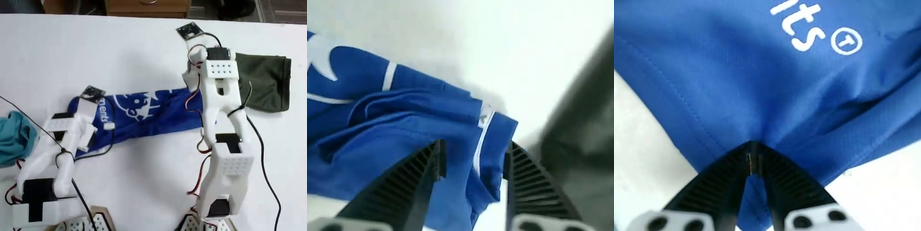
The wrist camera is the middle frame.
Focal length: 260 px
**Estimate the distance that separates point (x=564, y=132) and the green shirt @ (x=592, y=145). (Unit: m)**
~0.019m

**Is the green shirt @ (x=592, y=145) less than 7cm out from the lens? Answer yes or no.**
No.

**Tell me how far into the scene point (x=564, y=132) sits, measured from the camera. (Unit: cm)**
Looks like 18.2cm.

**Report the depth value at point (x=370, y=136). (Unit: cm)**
I'd estimate 16.4cm.

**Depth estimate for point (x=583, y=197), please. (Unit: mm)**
Its depth is about 177mm.

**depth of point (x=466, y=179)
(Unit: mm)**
Around 167mm.

